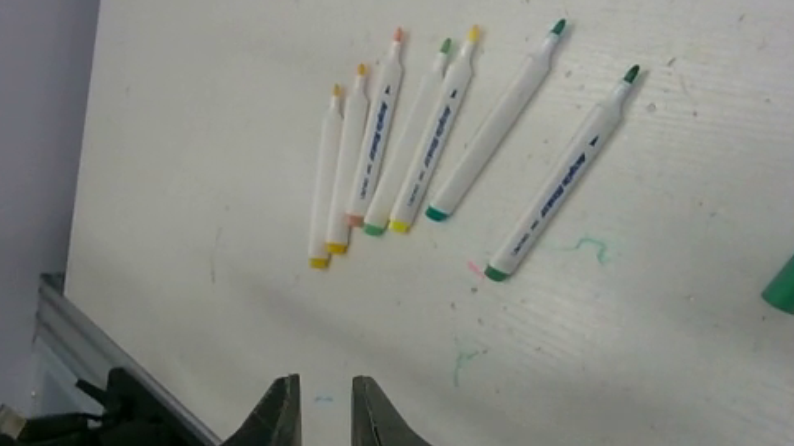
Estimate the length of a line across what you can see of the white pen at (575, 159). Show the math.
Actual size ≈ 11.0 cm
Edges: (495, 279), (638, 68)
Apparent size = sqrt((638 - 495)^2 + (279 - 68)^2) = 255 px
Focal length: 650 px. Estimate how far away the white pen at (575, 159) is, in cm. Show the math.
Distance = focal length * actual size / apparent size = 650 * 11.0 / 255 = 28.0 cm
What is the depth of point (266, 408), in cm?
12.1
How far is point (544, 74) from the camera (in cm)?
29.9
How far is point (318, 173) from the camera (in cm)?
40.1
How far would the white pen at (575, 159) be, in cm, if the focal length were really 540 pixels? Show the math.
Distance = focal length * actual size / apparent size = 540 * 11.0 / 255 = 23.3 cm
